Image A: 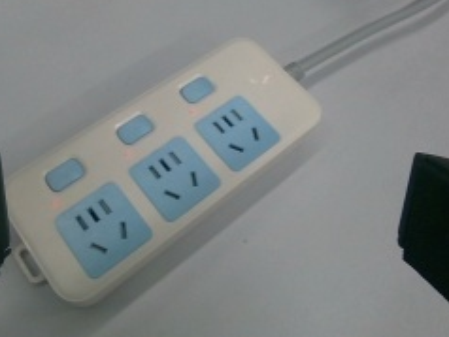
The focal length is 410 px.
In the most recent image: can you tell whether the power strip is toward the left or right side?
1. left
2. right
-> 1.
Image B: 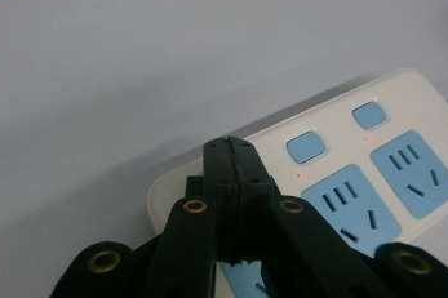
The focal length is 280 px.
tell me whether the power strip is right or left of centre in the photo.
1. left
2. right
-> 2.
